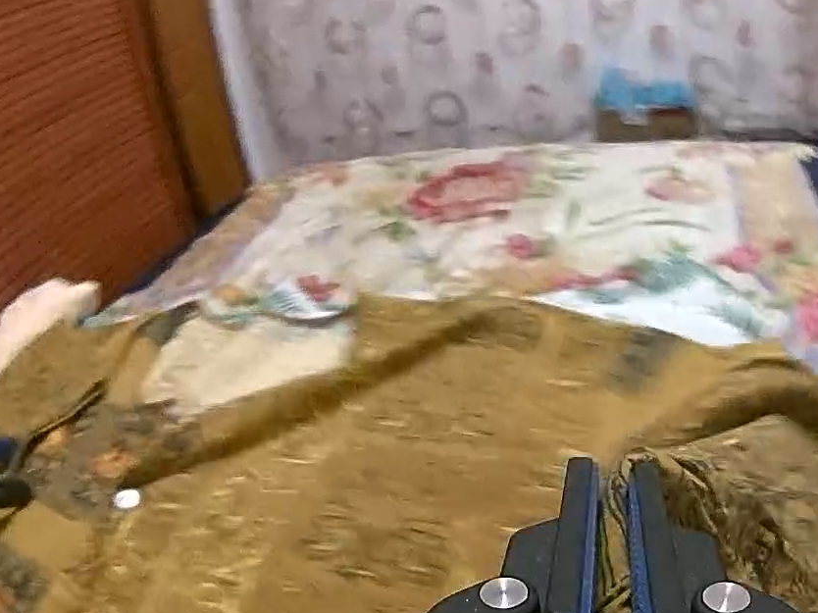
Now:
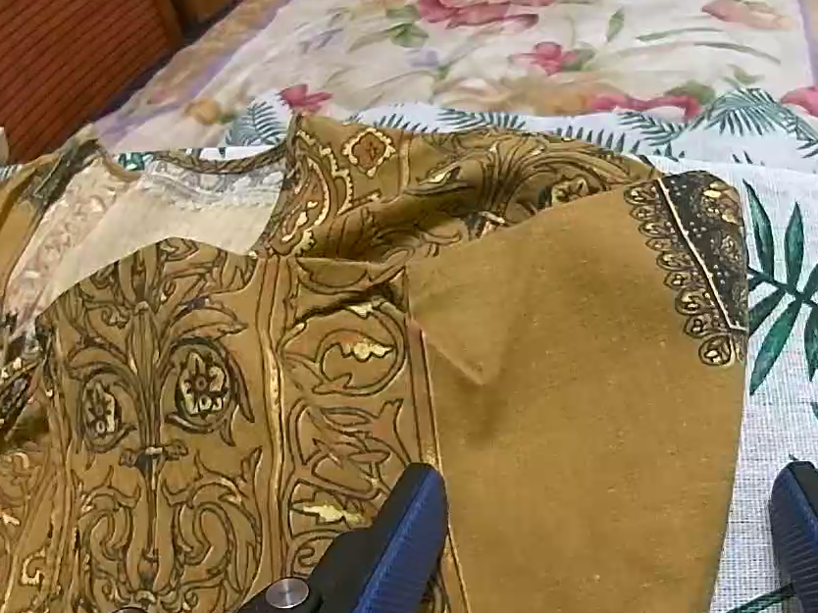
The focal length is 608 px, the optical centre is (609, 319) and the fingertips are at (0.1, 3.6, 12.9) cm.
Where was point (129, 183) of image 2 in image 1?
[237, 331]
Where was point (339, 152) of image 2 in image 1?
[386, 313]
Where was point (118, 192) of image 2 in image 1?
[228, 336]
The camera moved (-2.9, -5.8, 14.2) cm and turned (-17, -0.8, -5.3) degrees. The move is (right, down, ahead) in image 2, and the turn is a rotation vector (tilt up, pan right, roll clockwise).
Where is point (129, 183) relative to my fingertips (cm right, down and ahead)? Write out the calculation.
Same point in image 1: (237, 331)
Lens distortion: too large to triangulate
Estimated depth ≈ 19.3 cm
Right of the camera ≈ -20.3 cm
Down from the camera ≈ -5.8 cm
From the fingertips = (right, down, depth) − fingertips = (-20.3, -5.8, 19.3) − (0.1, 3.6, 12.9) = (-20.4, -9.4, 6.4) cm
Would the fingertips close on that exact spot? no
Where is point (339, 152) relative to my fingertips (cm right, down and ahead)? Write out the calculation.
Same point in image 1: (386, 313)
Lens distortion: too large to triangulate
Estimated depth ≈ 17.8 cm
Right of the camera ≈ -8.7 cm
Down from the camera ≈ -5.4 cm
From the fingertips = (right, down, depth) − fingertips = (-8.7, -5.4, 17.8) − (0.1, 3.6, 12.9) = (-8.8, -9.0, 4.9) cm
Would the fingertips close on that exact spot? no
